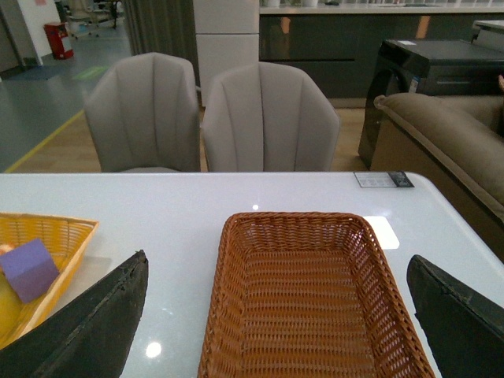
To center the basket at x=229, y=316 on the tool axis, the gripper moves 3.9 centimetres to the left and 27.6 centimetres down.
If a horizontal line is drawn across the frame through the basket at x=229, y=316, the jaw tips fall above it.
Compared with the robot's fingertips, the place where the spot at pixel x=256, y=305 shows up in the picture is lower.
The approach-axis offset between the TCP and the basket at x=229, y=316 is 19.9 centimetres.
